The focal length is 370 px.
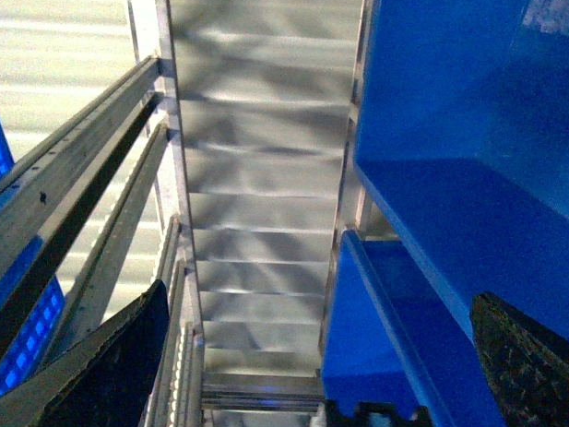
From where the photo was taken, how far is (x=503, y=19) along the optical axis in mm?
402

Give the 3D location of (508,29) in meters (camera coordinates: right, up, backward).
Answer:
(0.250, 0.206, -0.407)

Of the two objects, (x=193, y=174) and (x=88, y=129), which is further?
(x=193, y=174)

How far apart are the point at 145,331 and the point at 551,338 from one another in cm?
8.9

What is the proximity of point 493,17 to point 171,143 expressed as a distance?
0.762m

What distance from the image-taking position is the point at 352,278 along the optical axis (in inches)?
23.26

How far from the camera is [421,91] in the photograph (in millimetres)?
436

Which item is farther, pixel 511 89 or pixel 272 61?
pixel 272 61

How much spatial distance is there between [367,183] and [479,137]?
0.166m

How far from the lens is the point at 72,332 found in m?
0.376

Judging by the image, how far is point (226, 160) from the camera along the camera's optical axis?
1.028 meters

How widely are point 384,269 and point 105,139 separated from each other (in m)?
0.405

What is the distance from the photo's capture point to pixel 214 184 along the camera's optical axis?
3.473 ft

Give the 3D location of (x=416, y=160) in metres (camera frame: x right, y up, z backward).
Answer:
(0.172, 0.070, -0.479)

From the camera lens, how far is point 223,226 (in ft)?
3.673

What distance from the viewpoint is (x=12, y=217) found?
0.280 metres

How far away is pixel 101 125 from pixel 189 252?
0.668 metres

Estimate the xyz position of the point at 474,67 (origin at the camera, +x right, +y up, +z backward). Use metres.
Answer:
(0.221, 0.170, -0.425)

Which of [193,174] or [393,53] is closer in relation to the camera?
[393,53]

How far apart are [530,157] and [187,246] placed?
90.8 cm

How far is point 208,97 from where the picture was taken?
37.24 inches
